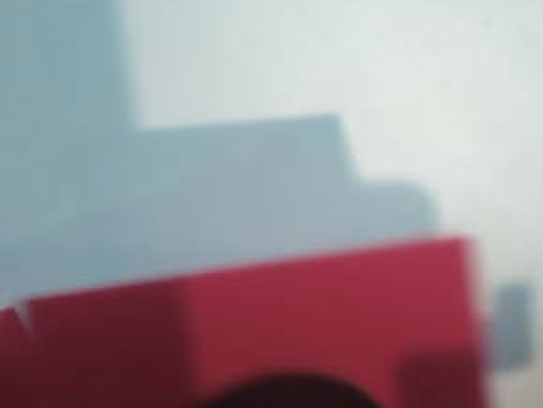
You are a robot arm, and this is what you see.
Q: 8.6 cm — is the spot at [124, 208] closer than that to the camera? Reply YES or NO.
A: NO
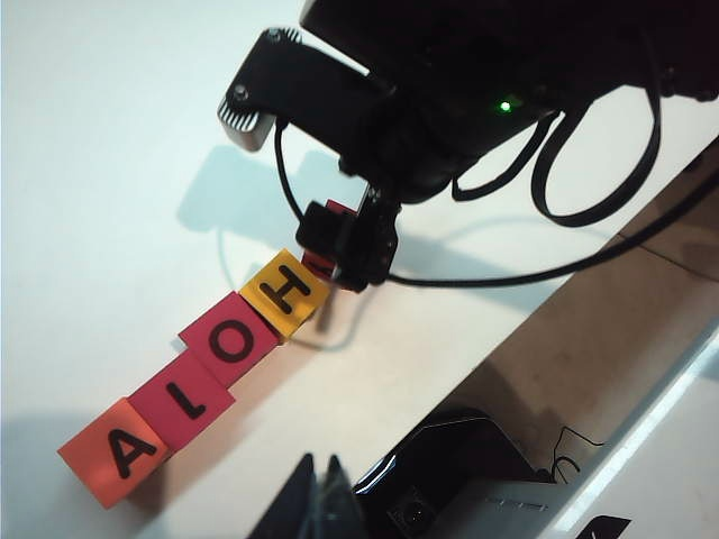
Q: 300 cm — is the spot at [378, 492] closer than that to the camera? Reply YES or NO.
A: YES
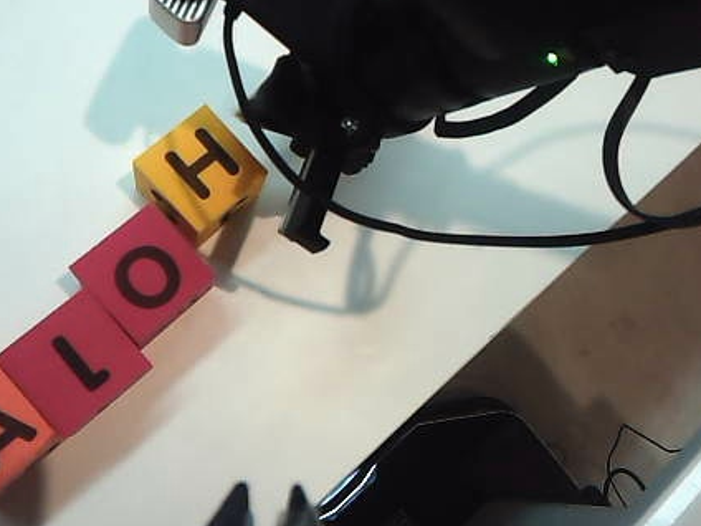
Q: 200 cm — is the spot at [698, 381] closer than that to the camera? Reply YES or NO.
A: YES
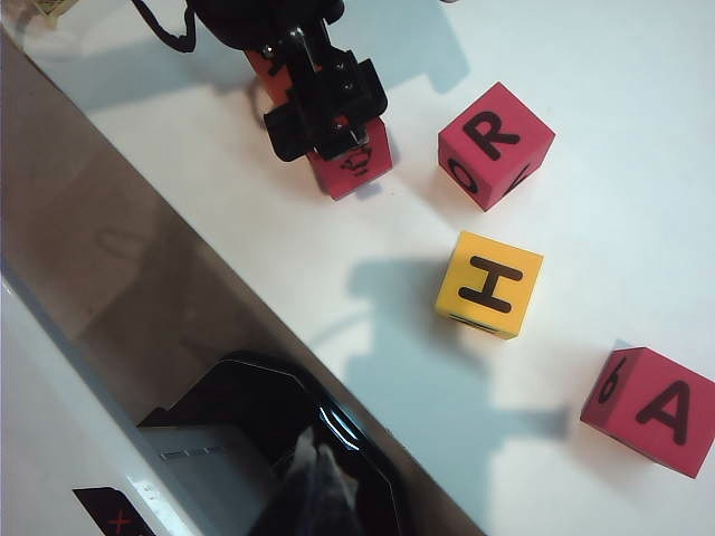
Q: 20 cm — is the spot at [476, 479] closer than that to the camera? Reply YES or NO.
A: NO
